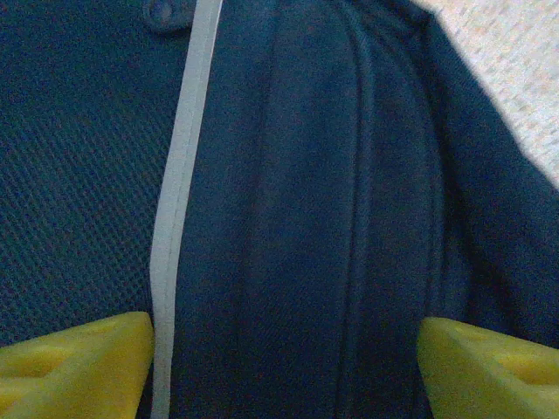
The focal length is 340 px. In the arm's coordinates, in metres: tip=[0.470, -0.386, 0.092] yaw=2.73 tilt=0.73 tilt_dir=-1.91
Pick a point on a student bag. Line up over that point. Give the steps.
Student bag: at (349, 175)
Going straight down, the gripper lands at: (284, 333)
Offset right in the picture ≈ 0.020 m
Offset up in the picture ≈ 0.045 m
Picture right, in the arm's axes = (cos(yaw), sin(yaw)) = (cos(2.73), sin(2.73)) = (-0.916, 0.400)
Picture up, in the arm's axes = (-sin(yaw), cos(yaw)) = (-0.400, -0.916)
Move = offset right * picture right + offset up * picture up = 0.020 * (-0.916, 0.400) + 0.045 * (-0.400, -0.916) = (-0.036, -0.033) m
Target = tip + move = (0.470, -0.386) + (-0.036, -0.033) = (0.434, -0.419) m
Length of the move = sqrt((-0.036)^2 + (-0.033)^2) = 0.049 m
Lined up to begin with (within 0.02 m)? 0.049 >= 0.02, so no
